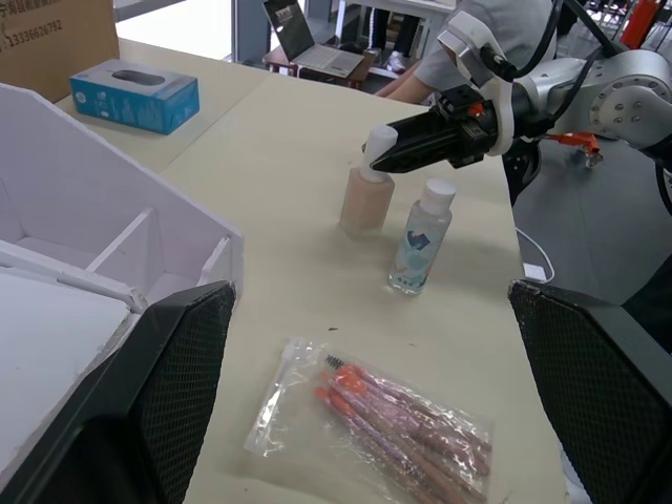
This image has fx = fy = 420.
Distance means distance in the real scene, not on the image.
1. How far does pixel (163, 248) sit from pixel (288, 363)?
about 11.7 cm
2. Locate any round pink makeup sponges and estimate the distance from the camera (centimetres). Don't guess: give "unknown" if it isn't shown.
unknown
